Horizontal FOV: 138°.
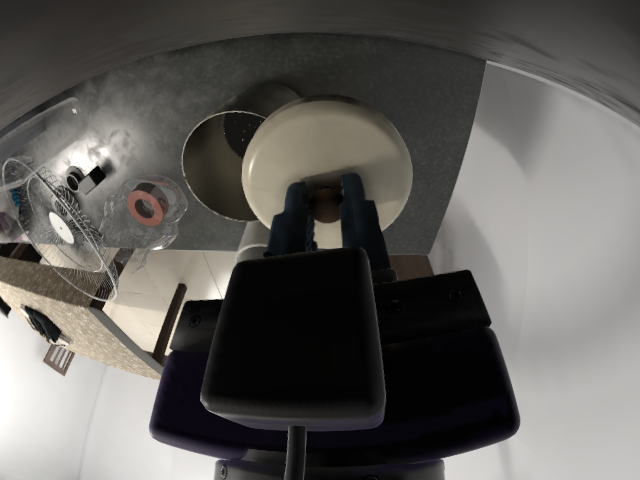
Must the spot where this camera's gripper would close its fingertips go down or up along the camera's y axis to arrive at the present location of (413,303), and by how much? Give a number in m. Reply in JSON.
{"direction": "down", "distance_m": 0.042}

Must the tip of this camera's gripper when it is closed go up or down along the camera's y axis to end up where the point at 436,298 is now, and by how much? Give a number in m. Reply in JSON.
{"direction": "down", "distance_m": 0.041}

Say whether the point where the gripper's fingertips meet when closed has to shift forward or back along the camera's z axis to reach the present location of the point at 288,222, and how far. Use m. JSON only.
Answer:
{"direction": "back", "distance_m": 0.036}

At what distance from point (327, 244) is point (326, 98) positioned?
10.1 cm

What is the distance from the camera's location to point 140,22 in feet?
0.12

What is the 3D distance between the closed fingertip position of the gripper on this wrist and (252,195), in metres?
0.05

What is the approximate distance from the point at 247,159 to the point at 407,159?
0.313ft

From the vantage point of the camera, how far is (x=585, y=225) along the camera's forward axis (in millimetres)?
402

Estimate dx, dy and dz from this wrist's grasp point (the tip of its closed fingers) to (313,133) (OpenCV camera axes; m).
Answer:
(-0.008, -0.032, -0.022)

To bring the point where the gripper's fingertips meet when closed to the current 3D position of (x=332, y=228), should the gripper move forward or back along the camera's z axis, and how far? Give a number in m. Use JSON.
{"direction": "forward", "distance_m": 0.021}

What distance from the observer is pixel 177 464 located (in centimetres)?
210.6

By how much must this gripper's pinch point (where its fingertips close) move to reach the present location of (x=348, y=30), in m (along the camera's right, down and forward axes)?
(0.018, -0.141, 0.008)

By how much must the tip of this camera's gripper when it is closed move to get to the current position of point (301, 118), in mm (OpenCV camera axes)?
(-14, -39, -26)

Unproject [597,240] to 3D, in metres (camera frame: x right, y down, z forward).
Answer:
(0.629, 0.001, 0.363)

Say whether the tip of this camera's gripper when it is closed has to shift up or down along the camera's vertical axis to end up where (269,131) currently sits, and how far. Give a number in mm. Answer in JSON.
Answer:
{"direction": "up", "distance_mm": 34}

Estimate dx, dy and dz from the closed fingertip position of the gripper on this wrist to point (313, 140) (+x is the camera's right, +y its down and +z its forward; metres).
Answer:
(-0.008, -0.028, -0.020)

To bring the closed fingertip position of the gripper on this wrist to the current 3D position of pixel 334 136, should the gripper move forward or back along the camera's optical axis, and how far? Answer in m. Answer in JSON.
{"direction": "back", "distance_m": 0.021}

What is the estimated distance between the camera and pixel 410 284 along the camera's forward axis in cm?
7.1

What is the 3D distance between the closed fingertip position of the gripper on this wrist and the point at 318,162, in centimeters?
2.2

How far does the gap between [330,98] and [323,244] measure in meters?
0.10
